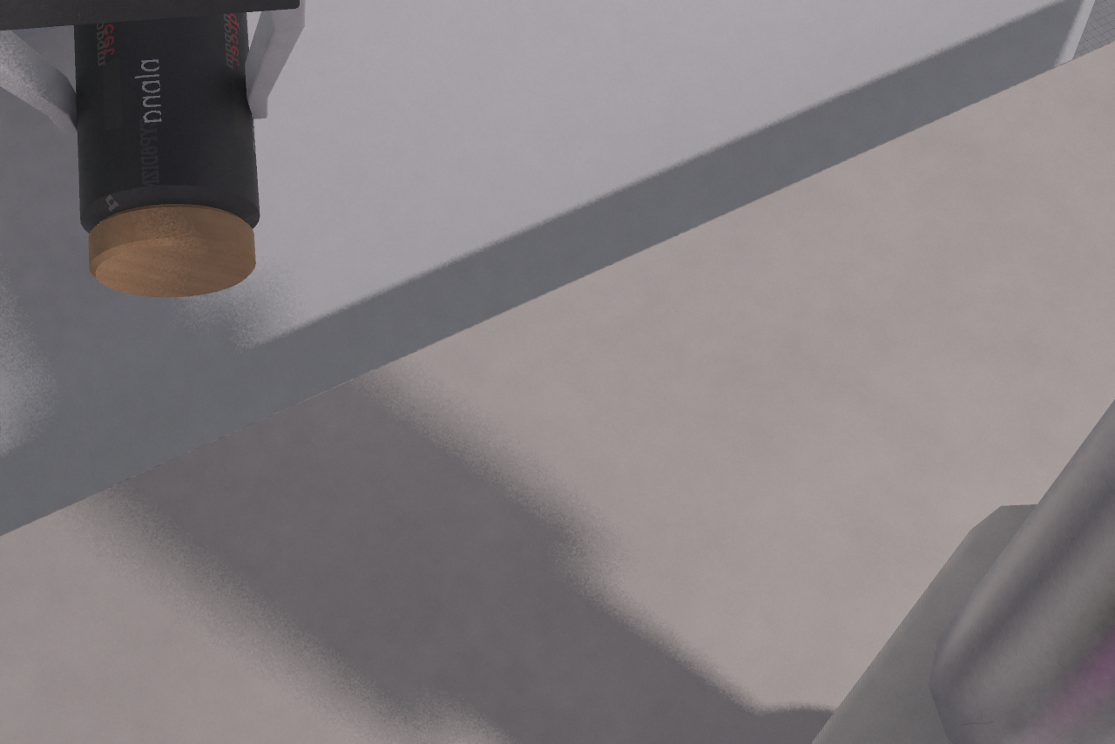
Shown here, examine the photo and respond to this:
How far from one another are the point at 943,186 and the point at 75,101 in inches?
19.02

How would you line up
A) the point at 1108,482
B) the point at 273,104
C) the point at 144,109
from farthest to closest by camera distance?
the point at 273,104 → the point at 144,109 → the point at 1108,482

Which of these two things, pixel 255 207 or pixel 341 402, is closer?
pixel 255 207

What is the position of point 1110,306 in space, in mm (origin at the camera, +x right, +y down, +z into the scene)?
(285, -34, 818)

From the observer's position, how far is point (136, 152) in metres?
0.536

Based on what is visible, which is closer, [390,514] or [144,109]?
[144,109]

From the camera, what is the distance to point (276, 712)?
690 mm

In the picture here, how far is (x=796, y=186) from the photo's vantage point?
861 mm

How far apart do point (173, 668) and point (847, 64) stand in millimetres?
530

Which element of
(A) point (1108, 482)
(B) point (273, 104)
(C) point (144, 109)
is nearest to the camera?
(A) point (1108, 482)

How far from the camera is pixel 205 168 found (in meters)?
0.540

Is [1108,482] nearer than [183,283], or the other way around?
[1108,482]

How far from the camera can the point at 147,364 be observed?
0.829 meters

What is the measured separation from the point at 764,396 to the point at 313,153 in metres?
0.252

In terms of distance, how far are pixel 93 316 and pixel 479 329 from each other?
19.0 centimetres

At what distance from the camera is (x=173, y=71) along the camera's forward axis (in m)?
0.546

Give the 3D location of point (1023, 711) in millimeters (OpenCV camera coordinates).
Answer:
(114, 83, 388)

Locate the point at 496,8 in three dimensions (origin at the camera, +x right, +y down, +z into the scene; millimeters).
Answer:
(-29, -175, 761)

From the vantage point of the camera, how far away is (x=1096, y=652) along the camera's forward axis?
348mm

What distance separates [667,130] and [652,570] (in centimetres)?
29.2

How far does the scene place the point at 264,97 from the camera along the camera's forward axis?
55.7 centimetres

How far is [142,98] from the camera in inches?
21.30

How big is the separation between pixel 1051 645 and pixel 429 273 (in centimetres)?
57.5
